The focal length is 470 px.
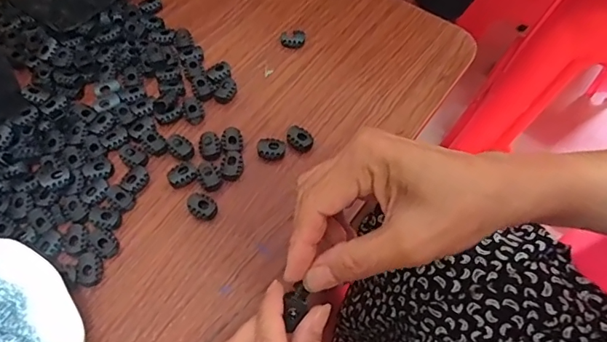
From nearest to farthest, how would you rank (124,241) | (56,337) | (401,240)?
1. (401,240)
2. (56,337)
3. (124,241)

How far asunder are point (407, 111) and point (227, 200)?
0.167 metres

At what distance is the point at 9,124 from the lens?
0.352 metres

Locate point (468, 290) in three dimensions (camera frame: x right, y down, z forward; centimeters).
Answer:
(15.4, 11.3, 45.3)

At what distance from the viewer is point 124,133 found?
14.42 inches

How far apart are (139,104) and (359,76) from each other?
0.191m

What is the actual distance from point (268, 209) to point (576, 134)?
105.0cm

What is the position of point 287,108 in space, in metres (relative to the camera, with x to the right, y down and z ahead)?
(-0.014, -0.053, 0.395)

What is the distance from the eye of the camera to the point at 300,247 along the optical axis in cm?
25.4

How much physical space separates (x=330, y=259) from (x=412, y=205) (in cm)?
5.2

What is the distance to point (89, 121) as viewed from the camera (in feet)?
1.216

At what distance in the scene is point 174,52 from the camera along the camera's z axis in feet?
1.350

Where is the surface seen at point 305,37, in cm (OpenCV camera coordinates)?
(0.1, -12.2, 42.9)

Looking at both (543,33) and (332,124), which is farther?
(543,33)

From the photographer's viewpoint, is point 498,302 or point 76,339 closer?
point 76,339

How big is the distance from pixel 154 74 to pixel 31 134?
111 millimetres

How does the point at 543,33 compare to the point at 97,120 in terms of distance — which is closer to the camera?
the point at 97,120

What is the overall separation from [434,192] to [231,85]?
21.9 cm

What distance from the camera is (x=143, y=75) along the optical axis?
0.402m

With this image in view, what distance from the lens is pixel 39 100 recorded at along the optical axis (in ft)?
1.205

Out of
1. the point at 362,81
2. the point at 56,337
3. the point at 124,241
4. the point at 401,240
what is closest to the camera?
the point at 401,240

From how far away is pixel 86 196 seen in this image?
13.36 inches

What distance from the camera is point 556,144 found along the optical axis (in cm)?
118.2
